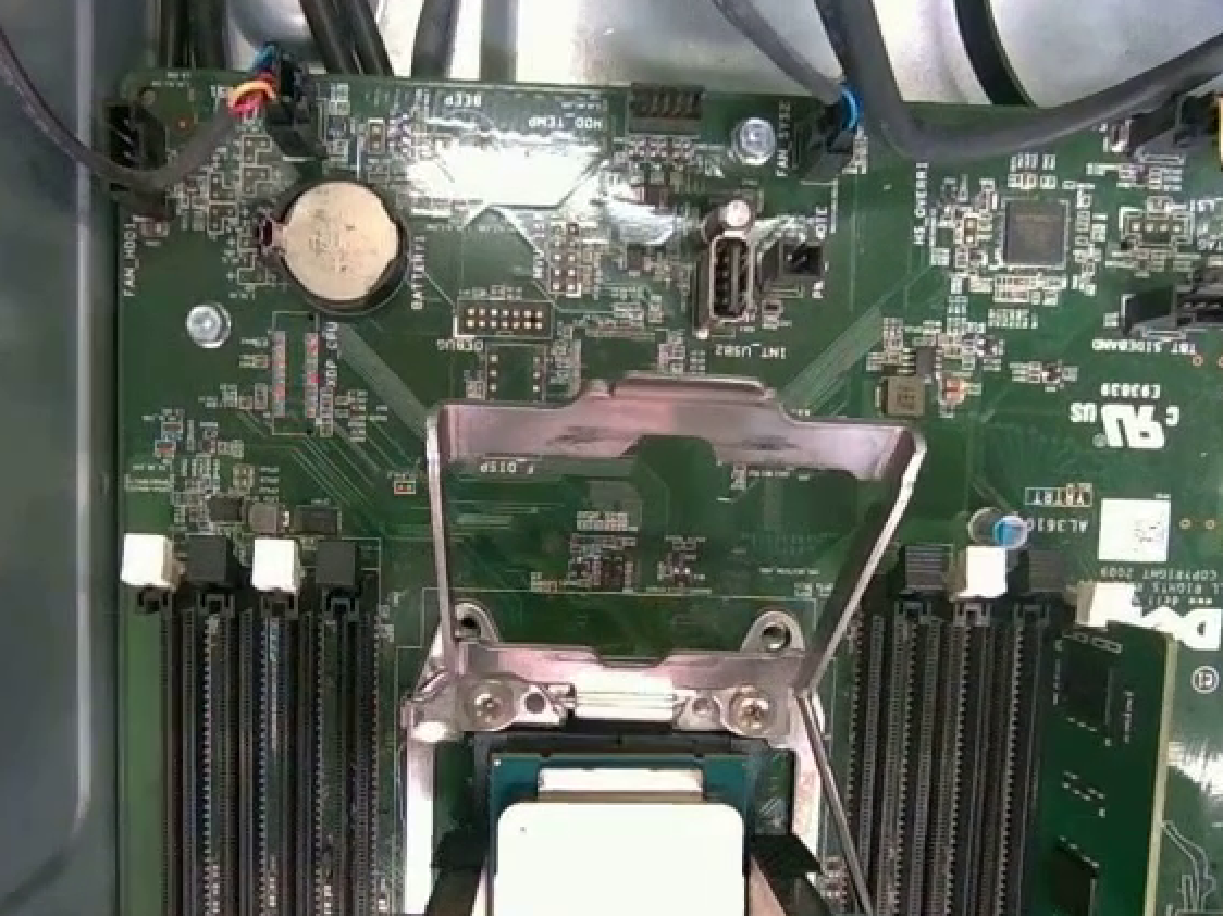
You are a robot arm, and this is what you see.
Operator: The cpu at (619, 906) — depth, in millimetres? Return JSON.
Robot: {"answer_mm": 144}
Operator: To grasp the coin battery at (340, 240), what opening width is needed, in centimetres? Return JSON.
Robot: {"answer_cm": 2.5}
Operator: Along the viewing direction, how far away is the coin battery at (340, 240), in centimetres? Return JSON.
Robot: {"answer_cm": 14.6}
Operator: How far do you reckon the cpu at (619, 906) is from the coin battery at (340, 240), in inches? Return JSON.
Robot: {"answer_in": 4.8}
